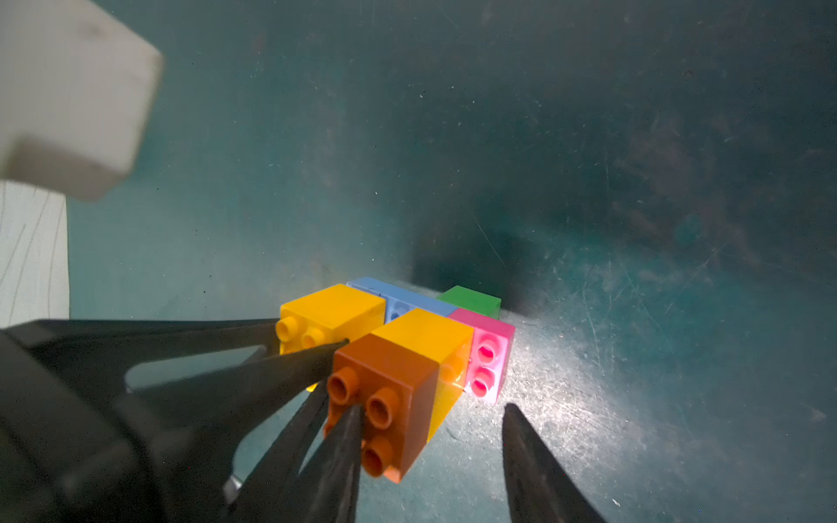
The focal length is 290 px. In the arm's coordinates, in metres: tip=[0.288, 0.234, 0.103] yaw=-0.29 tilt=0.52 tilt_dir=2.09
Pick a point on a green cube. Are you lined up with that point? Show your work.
Green cube: at (481, 300)
Where the gripper would land: (425, 425)
Gap right in the image: about 0.002 m
Gap up in the image: about 0.021 m
Image right, in the arm's axes = (cos(yaw), sin(yaw)) = (cos(-0.29), sin(-0.29)) = (0.958, -0.286)
Image up, in the arm's axes = (-sin(yaw), cos(yaw)) = (0.286, 0.958)
Move = gap right * image right + gap up * image up = 0.002 * (0.958, -0.286) + 0.021 * (0.286, 0.958) = (0.008, 0.020) m
Goal = tip + move = (0.288, 0.234) + (0.008, 0.020) = (0.296, 0.254) m
Distance to move = sqrt(0.008^2 + 0.020^2) = 0.022 m
Lined up (within 0.02 m)? 0.022 >= 0.02, so no
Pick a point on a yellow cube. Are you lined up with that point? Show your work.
Yellow cube: at (338, 313)
Where the gripper would land: (425, 425)
Gap right in the image: about -0.042 m
Gap up in the image: about 0.027 m
Image right, in the arm's axes = (cos(yaw), sin(yaw)) = (cos(-0.29), sin(-0.29)) = (0.958, -0.286)
Image up, in the arm's axes = (-sin(yaw), cos(yaw)) = (0.286, 0.958)
Move = gap right * image right + gap up * image up = -0.042 * (0.958, -0.286) + 0.027 * (0.286, 0.958) = (-0.033, 0.038) m
Goal = tip + move = (0.288, 0.234) + (-0.033, 0.038) = (0.255, 0.272) m
Distance to move = sqrt((-0.033)^2 + 0.038^2) = 0.050 m
Lined up (within 0.02 m)? 0.050 >= 0.02, so no
